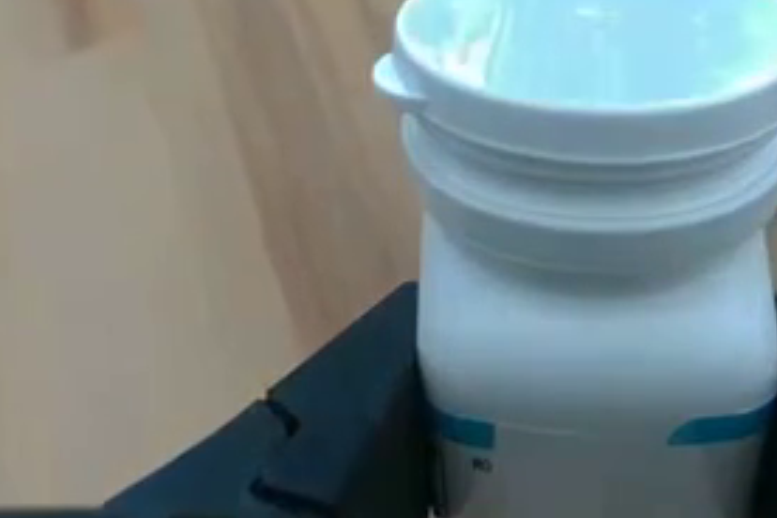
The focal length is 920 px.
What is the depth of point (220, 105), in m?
0.276
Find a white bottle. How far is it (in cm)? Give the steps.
Pixel: (592, 282)
Opposite edges: (420, 304), (775, 304)
Apparent size = 775 − 420 = 355 px
True size ≈ 3.3 cm
Distance = focal length × true size ÷ apparent size = 920 × 3.3 ÷ 355 = 8.6 cm
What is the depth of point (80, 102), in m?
0.285
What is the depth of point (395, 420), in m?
0.075
